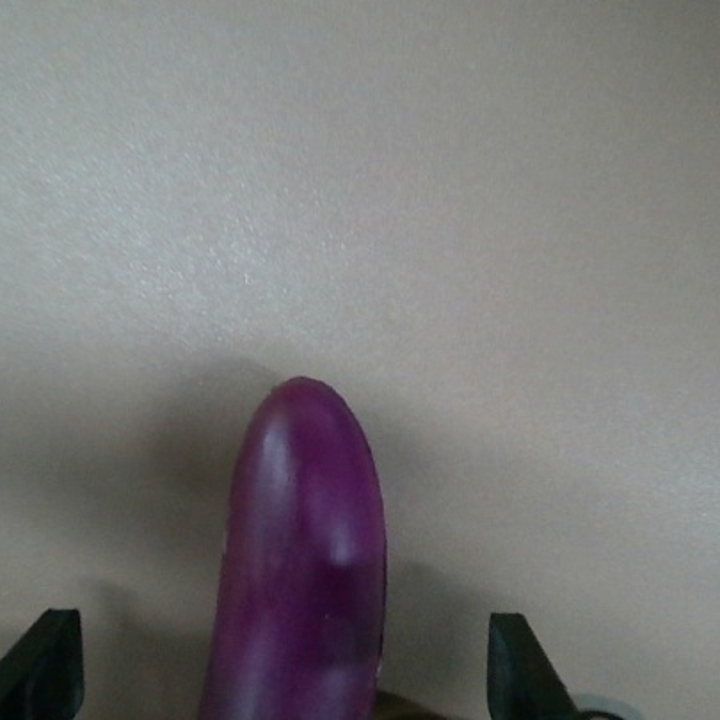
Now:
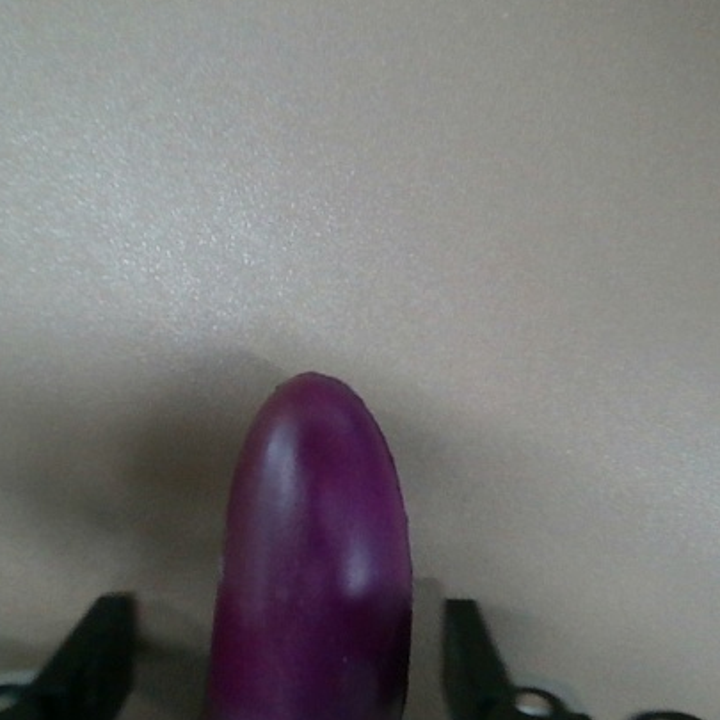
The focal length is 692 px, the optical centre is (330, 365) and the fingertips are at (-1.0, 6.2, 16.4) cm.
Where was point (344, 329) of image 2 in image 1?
[331, 340]
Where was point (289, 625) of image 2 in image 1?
[281, 587]
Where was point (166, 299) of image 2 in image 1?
[177, 314]
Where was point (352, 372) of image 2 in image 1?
[339, 377]
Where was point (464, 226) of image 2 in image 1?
[436, 250]
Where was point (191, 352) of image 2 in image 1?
[199, 360]
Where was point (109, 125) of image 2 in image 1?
[129, 165]
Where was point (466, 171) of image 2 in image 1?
[438, 203]
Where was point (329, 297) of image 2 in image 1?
[319, 312]
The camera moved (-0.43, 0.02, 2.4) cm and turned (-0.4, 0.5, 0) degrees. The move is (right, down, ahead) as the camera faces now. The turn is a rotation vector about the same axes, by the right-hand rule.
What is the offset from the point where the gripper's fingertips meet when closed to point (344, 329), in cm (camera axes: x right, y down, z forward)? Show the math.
Same point in image 1: (331, 340)
Lens distortion: small
With the camera's turn undone = (331, 340) rotated by (0.4, -0.5, 0) degrees = (325, 335)
Shift in x = 325 − 344 = -19 px
Pixels from centre = 325 − 330 = -5 px
Depth = (focal length × move right − pixels from centre × move ahead) / shift = (692 × (-0.43) − (-5) × 2.4) / (-19) = (-297.56 − (-12)) / (-19) = -285.56 / (-19) = 15.0 cm
Right of the camera = (x − centre x) × depth / focal length = (344 − 330) × 15.0 / 692 = 0.3 cm
Down from the camera = (y − centre y) × depth / focal length = (329 − 365) × 15.0 / 692 = -0.8 cm
From the fingertips = (right, down, depth) − fingertips = (0.3, -0.8, 15.0) − (-1.0, 6.2, 16.4) = (1.3, -7.0, -1.4) cm
Would the fingertips close on that exact spot? no
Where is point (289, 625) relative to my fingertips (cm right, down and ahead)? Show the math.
Same point in image 1: (281, 587)
Lens distortion: small
With the camera's turn undone = (281, 587) rotated by (0.4, -0.5, 0) degrees = (275, 582)
Shift in y = 582 − 625 = -43 px
Pixels from centre = 582 − 365 = 217 px
Depth = (focal length × move down − pixels from centre × move ahead) / shift = (692 × 0.02 − 217 × 2.4) / (-43) = (13.84 − 520.8) / (-43) = -506.96 / (-43) = 11.8 cm
Right of the camera = (x − centre x) × depth / focal length = (289 − 330) × 11.8 / 692 = -0.7 cm
Down from the camera = (y − centre y) × depth / focal length = (625 − 365) × 11.8 / 692 = 4.4 cm
From the fingertips = (right, down, depth) − fingertips = (-0.7, 4.4, 11.8) − (-1.0, 6.2, 16.4) = (0.3, -1.8, -4.6) cm
Would the fingertips close on that exact spot? no
